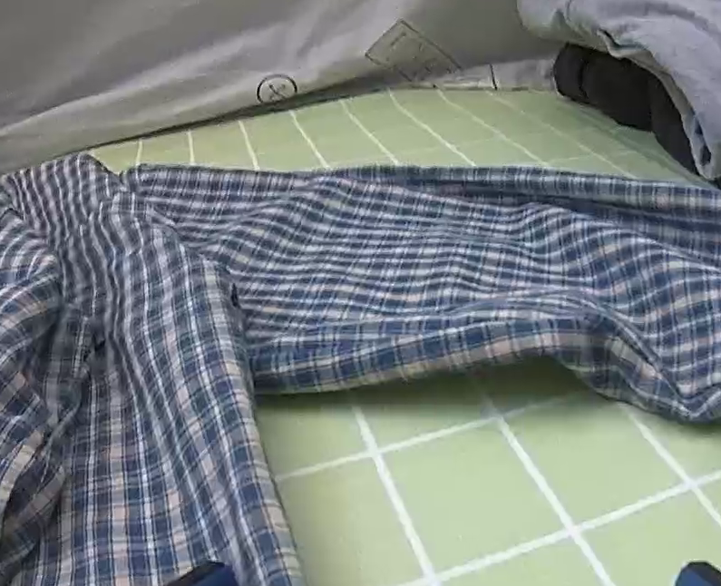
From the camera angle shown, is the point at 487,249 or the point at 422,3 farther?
the point at 422,3

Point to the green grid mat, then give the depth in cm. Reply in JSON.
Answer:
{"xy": [539, 501], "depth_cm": 15.9}

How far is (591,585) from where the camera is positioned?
13.5cm

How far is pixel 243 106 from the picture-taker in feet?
1.615

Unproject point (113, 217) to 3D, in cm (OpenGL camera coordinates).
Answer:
(-11.4, 3.7, -29.6)

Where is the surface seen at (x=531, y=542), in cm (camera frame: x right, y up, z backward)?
(4.0, -5.9, -14.8)

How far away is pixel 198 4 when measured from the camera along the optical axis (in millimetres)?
453

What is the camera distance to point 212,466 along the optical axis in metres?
0.166

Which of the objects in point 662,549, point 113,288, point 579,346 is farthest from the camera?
point 113,288

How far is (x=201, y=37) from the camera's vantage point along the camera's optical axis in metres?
0.468

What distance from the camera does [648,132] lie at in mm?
409

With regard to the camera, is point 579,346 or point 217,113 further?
point 217,113

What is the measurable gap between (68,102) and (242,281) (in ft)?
1.013

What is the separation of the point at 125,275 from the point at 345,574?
0.157 m

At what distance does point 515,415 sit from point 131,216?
19.6cm

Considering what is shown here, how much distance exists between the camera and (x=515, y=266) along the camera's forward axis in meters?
0.260

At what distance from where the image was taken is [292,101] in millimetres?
503

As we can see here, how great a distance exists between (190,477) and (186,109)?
37.8cm
